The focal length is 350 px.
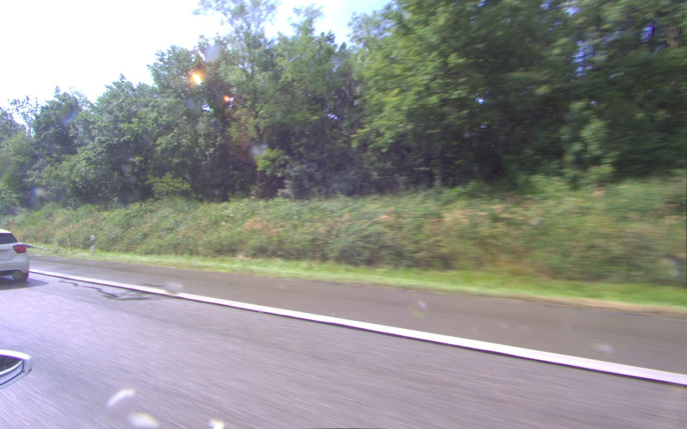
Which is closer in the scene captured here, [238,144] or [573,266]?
[573,266]

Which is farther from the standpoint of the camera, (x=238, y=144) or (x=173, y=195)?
(x=173, y=195)

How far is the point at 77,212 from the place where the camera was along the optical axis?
2891 centimetres

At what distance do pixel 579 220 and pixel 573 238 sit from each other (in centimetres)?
94

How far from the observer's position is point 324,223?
14344 millimetres

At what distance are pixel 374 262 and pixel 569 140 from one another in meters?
8.03

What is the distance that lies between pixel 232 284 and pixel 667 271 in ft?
33.9

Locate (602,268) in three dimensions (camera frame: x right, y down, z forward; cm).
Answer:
(644, 114, 877)

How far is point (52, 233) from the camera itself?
26.8m

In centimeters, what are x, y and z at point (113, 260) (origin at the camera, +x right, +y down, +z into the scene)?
(-1005, 164, 1529)

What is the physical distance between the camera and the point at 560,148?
1314cm

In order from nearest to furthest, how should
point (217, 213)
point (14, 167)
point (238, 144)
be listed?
point (217, 213) < point (238, 144) < point (14, 167)

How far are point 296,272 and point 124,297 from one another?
14.7ft

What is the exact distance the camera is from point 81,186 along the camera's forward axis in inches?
1341

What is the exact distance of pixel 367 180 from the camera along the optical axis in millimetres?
18664

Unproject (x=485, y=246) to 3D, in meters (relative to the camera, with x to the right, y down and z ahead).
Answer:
(4.24, 0.75, 10.53)

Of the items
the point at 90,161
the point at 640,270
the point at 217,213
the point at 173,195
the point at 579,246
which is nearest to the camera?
the point at 640,270

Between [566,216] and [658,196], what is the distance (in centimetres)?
232

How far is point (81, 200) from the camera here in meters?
36.1

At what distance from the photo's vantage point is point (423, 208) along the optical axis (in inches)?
492

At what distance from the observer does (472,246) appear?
1077cm

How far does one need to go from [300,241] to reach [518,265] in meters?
7.83

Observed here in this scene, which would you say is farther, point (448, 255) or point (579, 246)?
point (448, 255)
